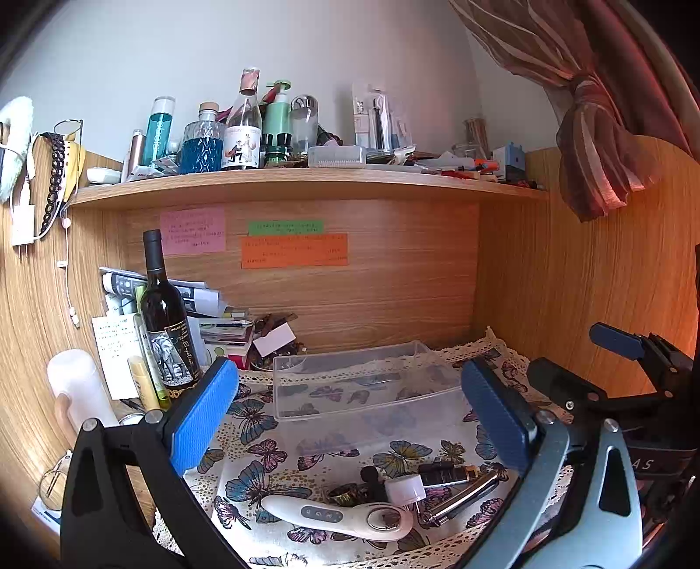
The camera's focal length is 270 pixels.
Question: So how far away from us is the spot at pixel <297, 275> in this picture? (Unit: millimeters)
Answer: Maybe 513 millimeters.

Question: Which is nearest the camera out of the spot at pixel <186, 410> and the spot at pixel <561, 353>?
Answer: Going with the spot at pixel <186, 410>.

Question: What distance is the spot at pixel <148, 324> from the camera at? (Unit: millimeters)
Answer: Close to 283 millimeters.

Question: In this image, is the spot at pixel <494, 177> over 600 millimeters away from the camera? (yes/no)
Answer: No

Question: Estimate how far from the lens the spot at pixel <274, 72> is. (Unit: millimeters)
Answer: The spot at pixel <274, 72> sits about 428 millimeters away.

Question: From the camera, how far is the spot at pixel <488, 323>? (Unit: millimeters)
Answer: 553 millimeters or so.

Question: How far apart are the spot at pixel <148, 324> and the spot at pixel <297, 275> in real space, point to point? (Unit: millimeters)
Answer: Estimated: 294 millimeters.

